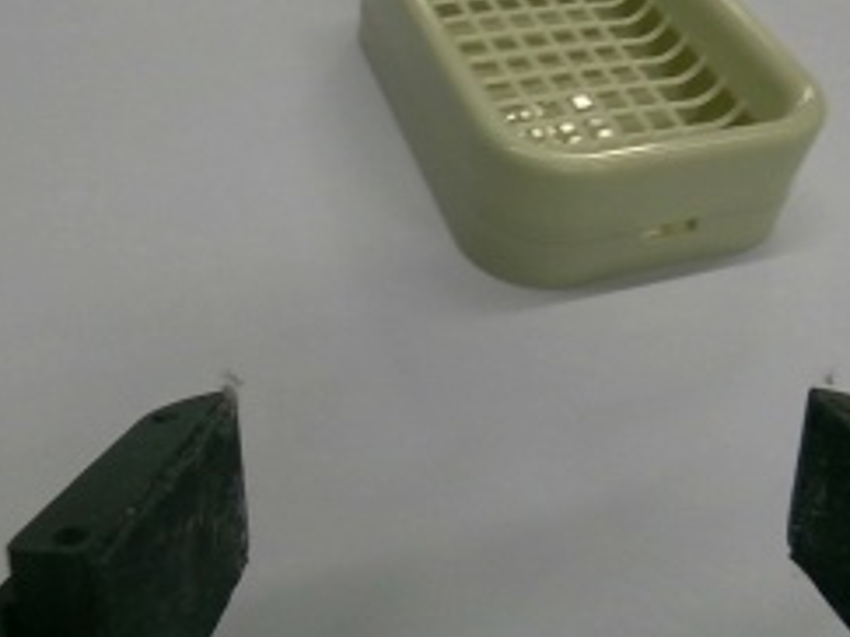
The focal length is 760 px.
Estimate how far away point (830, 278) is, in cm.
18.5
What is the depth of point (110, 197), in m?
0.184
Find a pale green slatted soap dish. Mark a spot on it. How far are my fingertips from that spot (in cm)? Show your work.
Where the fingertips would meet: pixel (505, 442), depth ≈ 11.4 cm
Pale green slatted soap dish: pixel (606, 106), depth ≈ 19.4 cm
Ahead = object depth − fingertip depth = 19.4 − 11.4 = 8.0 cm
Right of the fingertips ≈ 3.3 cm
Down from the fingertips ≈ -8.1 cm
Distance = √(ahead² + right² + down²) = √(8.0² + 3.3² + (-8.1)²) = 11.9 cm
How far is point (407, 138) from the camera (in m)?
0.203
